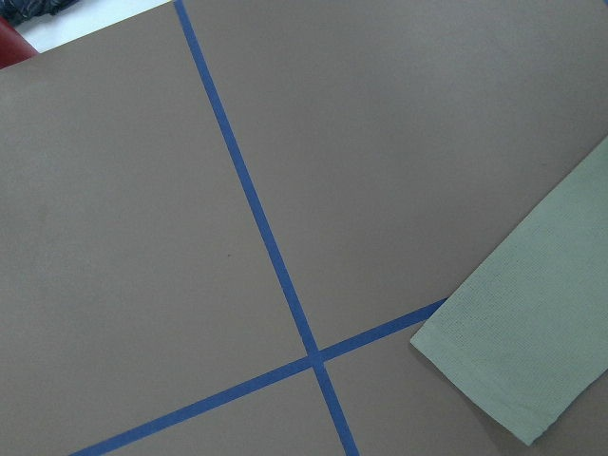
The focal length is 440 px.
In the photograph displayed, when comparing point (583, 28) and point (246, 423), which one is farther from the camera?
point (583, 28)

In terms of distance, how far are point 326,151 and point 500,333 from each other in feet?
0.726

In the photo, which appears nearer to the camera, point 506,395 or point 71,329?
point 506,395

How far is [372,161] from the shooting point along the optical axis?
41.4cm

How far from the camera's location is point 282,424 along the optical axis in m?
0.365

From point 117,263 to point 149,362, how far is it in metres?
0.095

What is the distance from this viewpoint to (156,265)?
40.5cm

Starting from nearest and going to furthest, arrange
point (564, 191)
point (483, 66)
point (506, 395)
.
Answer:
point (506, 395), point (564, 191), point (483, 66)

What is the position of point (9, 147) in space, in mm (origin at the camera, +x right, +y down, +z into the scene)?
(-298, -84, 446)

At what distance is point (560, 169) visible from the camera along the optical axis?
0.400 m

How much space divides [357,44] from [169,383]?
36.7 centimetres

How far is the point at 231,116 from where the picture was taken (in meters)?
0.436

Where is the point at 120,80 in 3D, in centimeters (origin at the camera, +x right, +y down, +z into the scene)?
(-19.0, -15.5, 45.5)

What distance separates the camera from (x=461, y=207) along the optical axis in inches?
15.66

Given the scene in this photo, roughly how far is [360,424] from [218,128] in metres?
0.298

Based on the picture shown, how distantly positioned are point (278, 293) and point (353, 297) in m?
0.066

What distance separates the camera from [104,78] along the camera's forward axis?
0.456 metres

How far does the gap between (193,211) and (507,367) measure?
305mm

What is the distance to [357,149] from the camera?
41.8 cm

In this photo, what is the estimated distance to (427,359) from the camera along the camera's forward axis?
36.9 cm

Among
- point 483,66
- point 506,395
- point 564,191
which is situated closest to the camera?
point 506,395

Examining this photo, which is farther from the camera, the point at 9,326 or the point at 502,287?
the point at 9,326

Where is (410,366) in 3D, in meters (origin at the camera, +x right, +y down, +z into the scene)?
(0.089, 0.113, 0.368)
